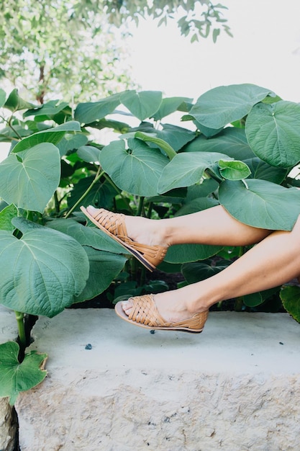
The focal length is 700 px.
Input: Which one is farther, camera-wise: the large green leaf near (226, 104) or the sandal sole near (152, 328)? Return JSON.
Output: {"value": "large green leaf"}
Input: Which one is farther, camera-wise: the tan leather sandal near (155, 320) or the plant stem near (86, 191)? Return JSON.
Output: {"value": "plant stem"}
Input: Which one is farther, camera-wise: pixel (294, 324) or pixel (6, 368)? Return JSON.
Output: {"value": "pixel (294, 324)"}
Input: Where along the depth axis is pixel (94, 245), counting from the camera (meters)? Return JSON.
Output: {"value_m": 1.85}
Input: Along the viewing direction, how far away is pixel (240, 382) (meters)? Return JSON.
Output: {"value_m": 1.67}
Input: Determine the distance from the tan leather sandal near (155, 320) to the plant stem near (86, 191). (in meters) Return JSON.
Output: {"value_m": 0.51}
